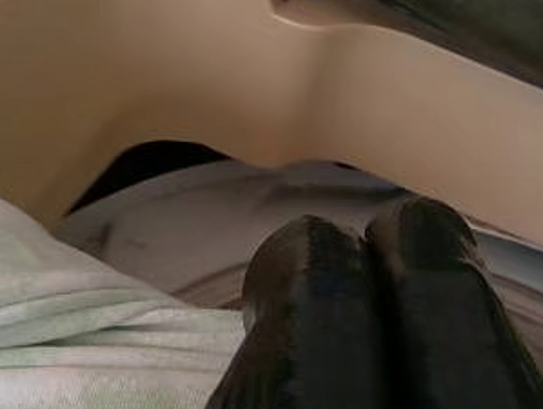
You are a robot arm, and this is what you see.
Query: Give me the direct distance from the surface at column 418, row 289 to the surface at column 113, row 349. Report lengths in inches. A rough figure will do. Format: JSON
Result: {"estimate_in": 2}
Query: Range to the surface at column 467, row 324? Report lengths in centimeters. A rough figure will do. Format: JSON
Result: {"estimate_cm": 7}
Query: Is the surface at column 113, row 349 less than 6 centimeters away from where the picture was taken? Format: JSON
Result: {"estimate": false}
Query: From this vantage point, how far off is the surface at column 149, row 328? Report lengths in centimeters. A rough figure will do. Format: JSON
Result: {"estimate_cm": 10}
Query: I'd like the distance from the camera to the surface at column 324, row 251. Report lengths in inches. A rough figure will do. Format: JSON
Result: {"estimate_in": 3}
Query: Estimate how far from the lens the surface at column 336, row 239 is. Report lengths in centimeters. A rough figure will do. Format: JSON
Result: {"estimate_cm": 8}
